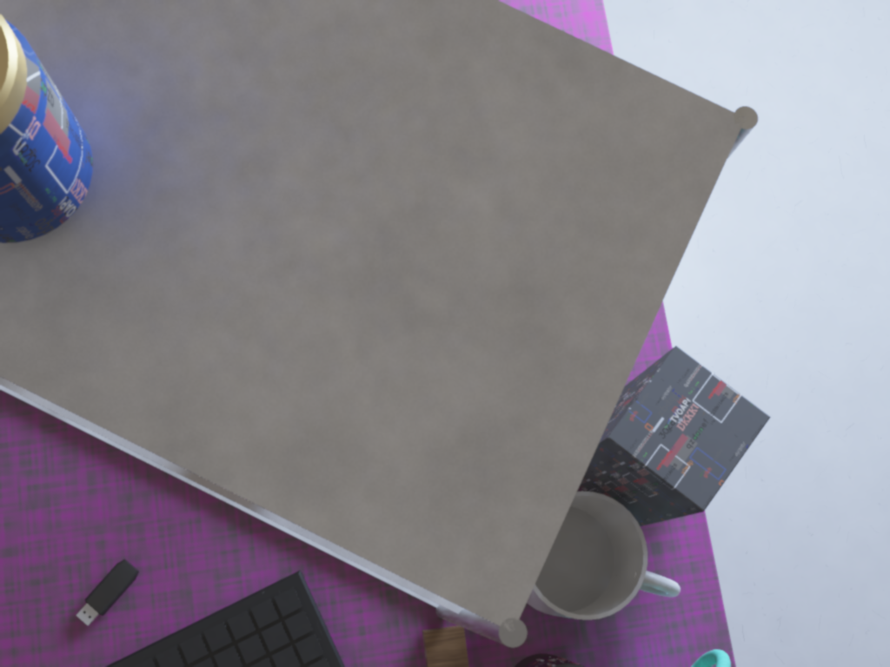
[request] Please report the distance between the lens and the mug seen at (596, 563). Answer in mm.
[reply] 859
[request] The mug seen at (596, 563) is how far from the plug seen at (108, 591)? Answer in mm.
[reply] 373
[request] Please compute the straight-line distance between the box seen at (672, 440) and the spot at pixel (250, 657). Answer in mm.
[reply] 357
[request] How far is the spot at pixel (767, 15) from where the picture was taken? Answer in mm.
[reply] 1842
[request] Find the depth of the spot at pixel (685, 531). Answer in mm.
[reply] 874
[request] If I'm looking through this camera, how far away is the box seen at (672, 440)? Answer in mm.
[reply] 691
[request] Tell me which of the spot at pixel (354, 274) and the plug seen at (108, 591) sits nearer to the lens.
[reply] spot at pixel (354, 274)
